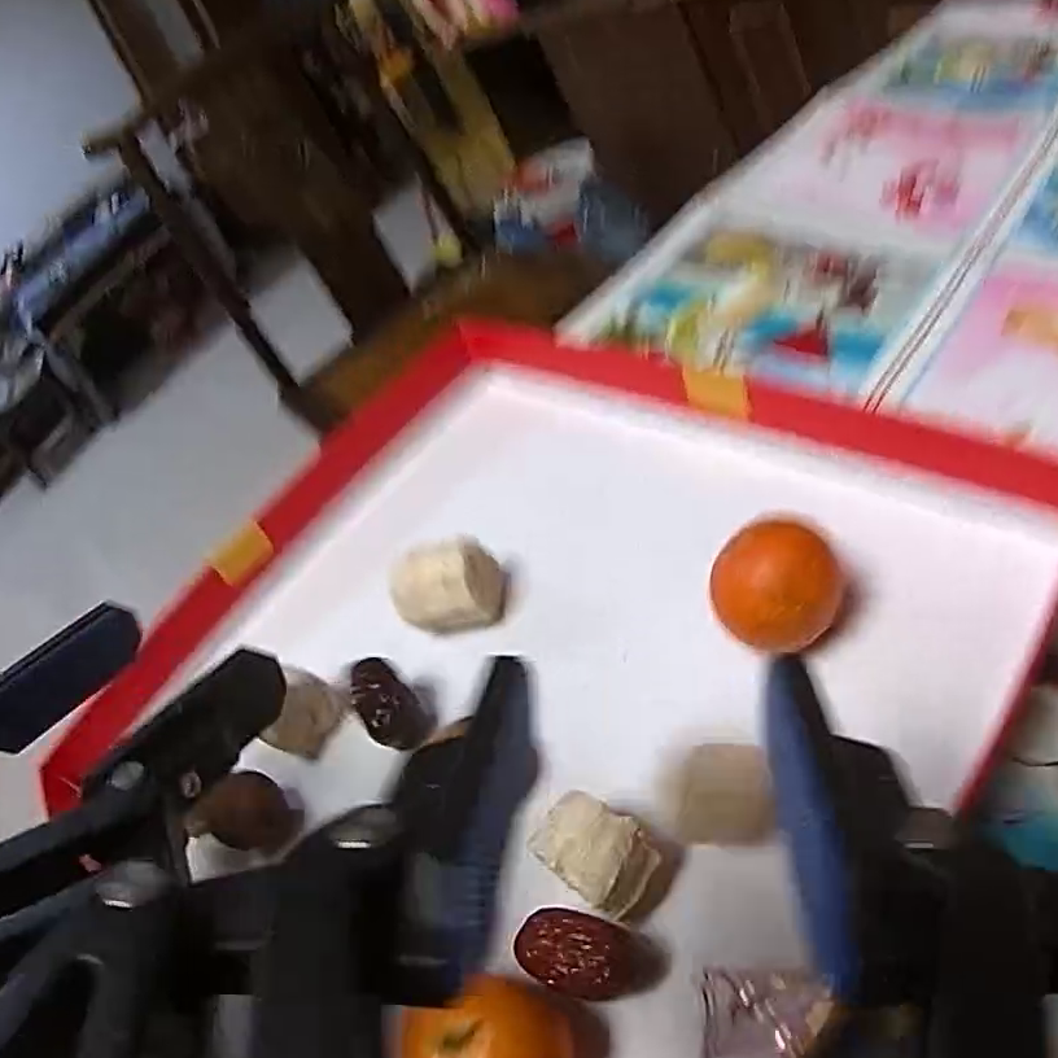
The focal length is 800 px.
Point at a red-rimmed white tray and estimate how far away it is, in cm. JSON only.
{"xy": [603, 476], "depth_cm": 27.3}
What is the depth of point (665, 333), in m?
0.34
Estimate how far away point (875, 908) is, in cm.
6.9
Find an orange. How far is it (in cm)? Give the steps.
Location: (777, 582)
Edge pixels: (737, 533), (818, 640)
Span in pixels = √((818 − 737)² + (640 − 533)²) = 134 px
Real span ≈ 3.2 cm
Depth = focal length × real span ÷ span in pixels = 800 × 3.2 ÷ 134 = 19.1 cm
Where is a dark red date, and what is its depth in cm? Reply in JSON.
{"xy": [582, 956], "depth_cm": 14.2}
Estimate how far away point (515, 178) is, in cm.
199.1
